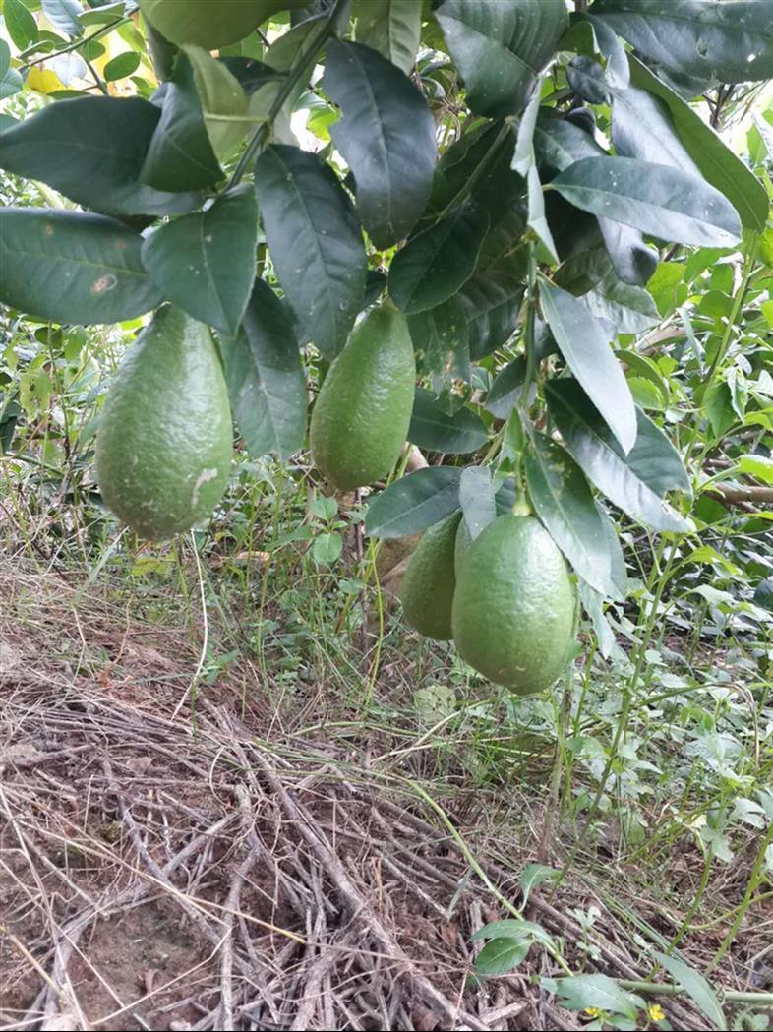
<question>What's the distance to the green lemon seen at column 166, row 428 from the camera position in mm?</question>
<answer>541</answer>
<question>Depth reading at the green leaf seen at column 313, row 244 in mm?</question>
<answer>576</answer>
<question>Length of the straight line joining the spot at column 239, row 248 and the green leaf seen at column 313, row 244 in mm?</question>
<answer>64</answer>
